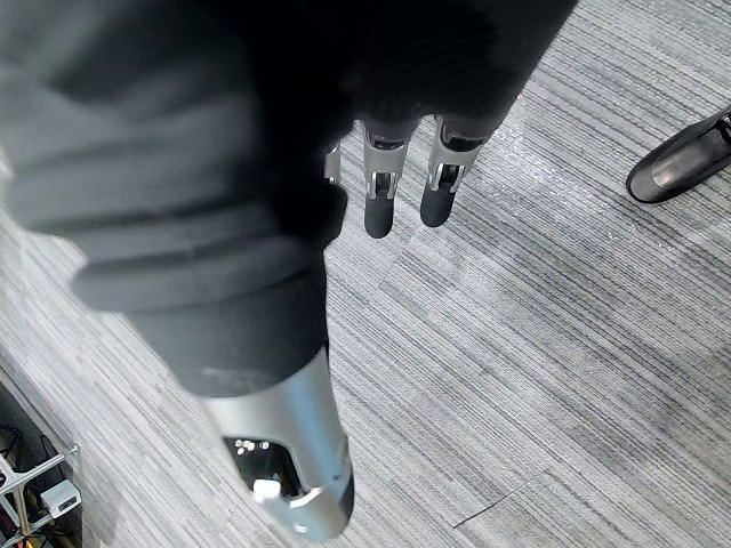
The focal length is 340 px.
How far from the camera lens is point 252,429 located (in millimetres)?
99

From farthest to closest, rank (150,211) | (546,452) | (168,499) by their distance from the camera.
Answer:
(168,499) > (546,452) > (150,211)

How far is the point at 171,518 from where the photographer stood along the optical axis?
1459 mm

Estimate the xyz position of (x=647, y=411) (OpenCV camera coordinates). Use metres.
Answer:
(0.442, 0.187, 0.517)

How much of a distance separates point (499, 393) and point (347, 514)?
549 mm

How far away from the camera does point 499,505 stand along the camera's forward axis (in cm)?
64.6

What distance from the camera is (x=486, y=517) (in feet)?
2.19

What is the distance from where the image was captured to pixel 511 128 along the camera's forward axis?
0.54 m

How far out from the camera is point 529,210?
1.767 ft

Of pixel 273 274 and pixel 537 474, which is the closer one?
pixel 273 274

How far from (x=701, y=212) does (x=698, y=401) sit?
0.27 m

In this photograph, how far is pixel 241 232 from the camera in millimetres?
56

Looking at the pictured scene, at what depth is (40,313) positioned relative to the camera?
1.63 m

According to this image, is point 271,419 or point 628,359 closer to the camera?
point 271,419

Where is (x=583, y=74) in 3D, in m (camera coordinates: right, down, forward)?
(0.328, -0.308, 0.491)

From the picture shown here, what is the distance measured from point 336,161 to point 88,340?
173.1 cm

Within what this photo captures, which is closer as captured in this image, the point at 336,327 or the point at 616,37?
the point at 616,37

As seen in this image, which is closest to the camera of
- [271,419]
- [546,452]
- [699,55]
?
[271,419]

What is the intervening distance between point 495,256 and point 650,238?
0.670 ft

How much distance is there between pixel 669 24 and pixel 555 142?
0.19 meters

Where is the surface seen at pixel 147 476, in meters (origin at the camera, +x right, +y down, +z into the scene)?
(-0.888, 0.806, 1.469)

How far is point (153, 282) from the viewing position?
66 millimetres
